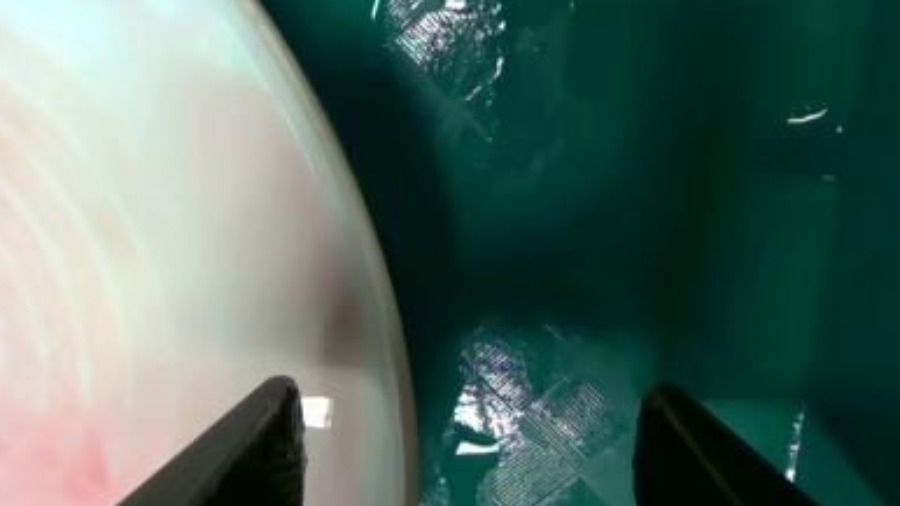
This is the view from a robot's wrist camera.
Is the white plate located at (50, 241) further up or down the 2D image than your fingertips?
up
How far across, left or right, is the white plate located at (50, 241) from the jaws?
59 mm left
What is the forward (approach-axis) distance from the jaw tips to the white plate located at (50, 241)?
19 mm
